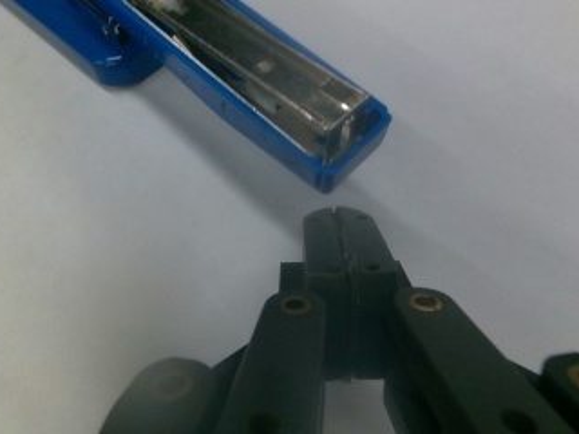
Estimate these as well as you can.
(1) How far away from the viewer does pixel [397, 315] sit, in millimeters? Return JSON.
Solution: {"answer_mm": 67}
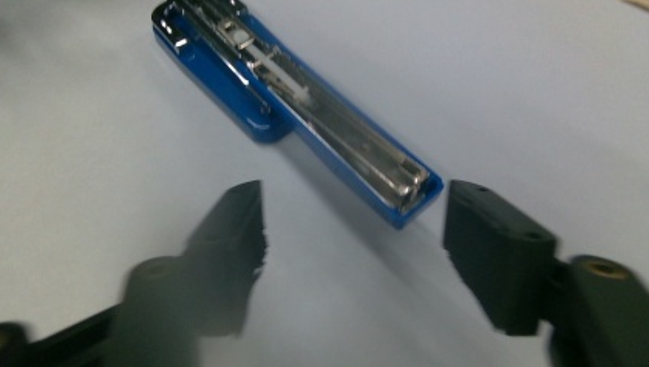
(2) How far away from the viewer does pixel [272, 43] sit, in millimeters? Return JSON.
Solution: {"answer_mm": 171}
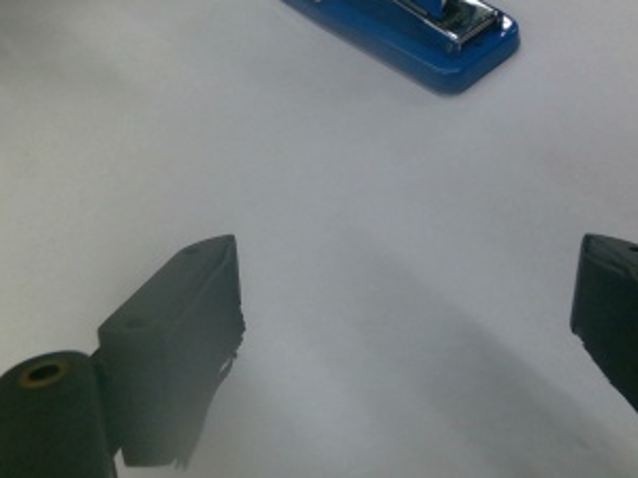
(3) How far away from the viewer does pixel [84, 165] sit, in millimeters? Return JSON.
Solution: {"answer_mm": 214}
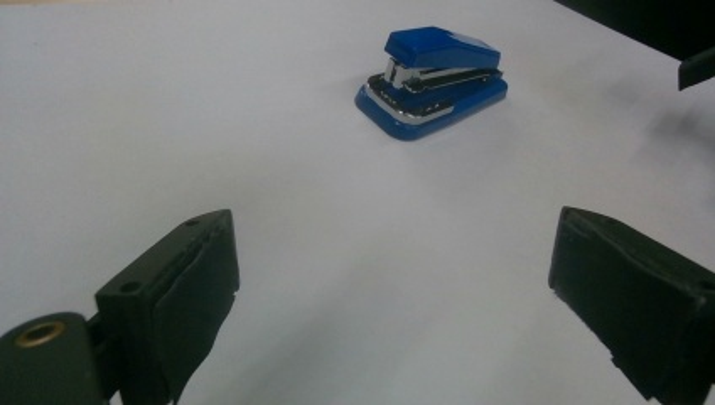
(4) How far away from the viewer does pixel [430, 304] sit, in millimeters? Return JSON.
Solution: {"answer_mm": 168}
